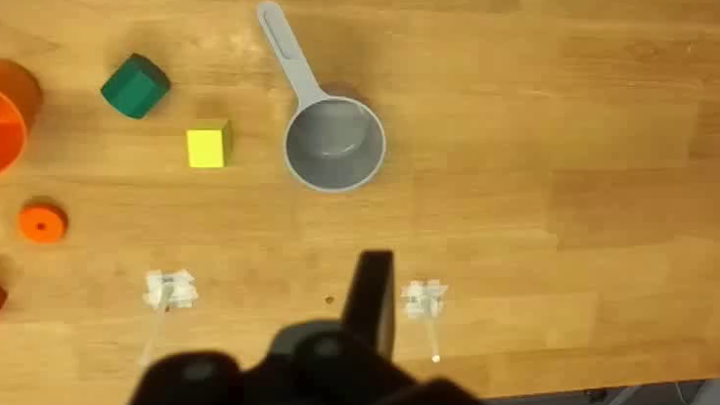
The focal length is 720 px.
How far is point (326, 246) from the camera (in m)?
0.706
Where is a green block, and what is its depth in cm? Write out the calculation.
Position in the image: (136, 87)
Opposite edges: (114, 109), (158, 65)
Size in the image = √((158 - 114)² + (109 - 65)²) = 62 px
Real size ≈ 4.8 cm
Distance from the camera = focal length · real size / size in the image = 720 · 4.8 / 62 = 55.7 cm
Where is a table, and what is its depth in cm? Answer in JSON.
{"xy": [623, 160], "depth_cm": 74.1}
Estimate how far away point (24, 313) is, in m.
0.666
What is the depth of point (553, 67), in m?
0.677
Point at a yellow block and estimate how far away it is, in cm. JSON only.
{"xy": [209, 147], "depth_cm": 60.5}
